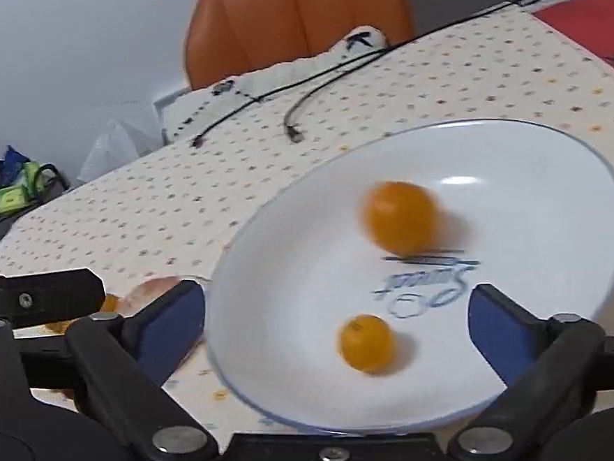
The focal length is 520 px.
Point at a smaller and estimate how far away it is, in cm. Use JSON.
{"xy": [366, 344], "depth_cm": 21.4}
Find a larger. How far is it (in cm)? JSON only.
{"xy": [400, 216], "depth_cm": 26.1}
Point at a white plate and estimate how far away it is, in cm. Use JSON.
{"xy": [550, 151], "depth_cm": 25.8}
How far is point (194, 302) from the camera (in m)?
0.125
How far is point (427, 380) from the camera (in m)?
0.204
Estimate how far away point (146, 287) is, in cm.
32.4
